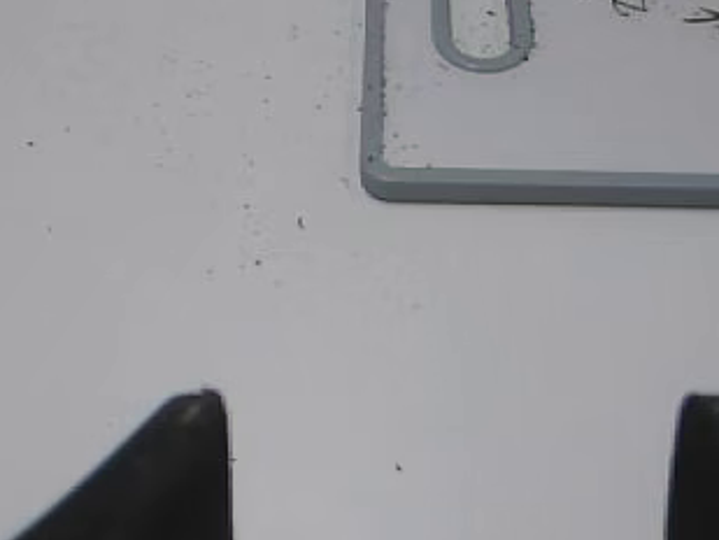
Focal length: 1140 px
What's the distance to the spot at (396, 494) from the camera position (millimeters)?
357 mm

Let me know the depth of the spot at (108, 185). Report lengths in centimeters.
42.8 cm

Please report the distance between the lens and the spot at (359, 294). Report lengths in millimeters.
398 mm

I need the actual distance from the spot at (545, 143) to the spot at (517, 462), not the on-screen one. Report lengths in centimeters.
12.9 cm

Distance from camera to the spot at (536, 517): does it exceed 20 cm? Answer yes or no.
yes

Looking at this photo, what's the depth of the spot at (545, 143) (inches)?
16.8 in

